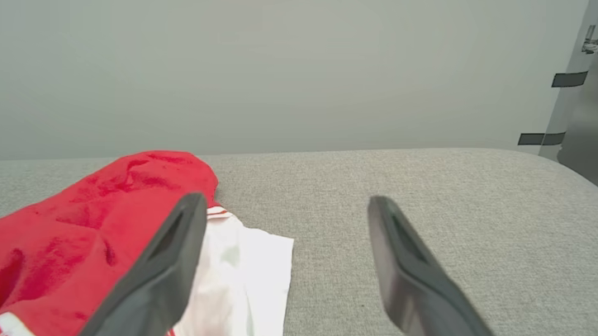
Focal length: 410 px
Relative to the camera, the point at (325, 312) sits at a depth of 24.7cm.
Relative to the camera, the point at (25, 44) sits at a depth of 57.4cm.
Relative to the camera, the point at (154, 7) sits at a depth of 54.2cm.
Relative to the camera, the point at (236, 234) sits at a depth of 26.7cm.
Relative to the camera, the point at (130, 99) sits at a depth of 61.6cm.
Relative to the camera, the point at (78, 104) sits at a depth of 62.3cm.
